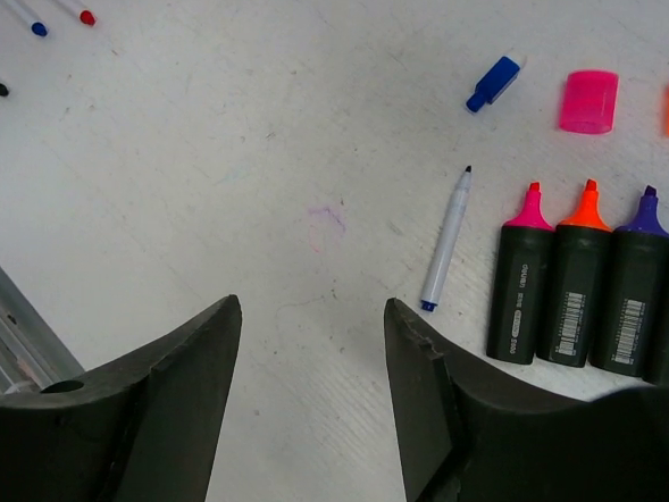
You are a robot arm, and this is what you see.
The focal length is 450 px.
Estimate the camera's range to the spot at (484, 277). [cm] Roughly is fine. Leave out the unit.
25
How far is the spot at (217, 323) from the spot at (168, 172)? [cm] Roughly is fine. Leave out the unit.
21
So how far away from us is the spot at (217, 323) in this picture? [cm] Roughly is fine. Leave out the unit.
12
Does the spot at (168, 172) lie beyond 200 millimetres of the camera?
Yes.
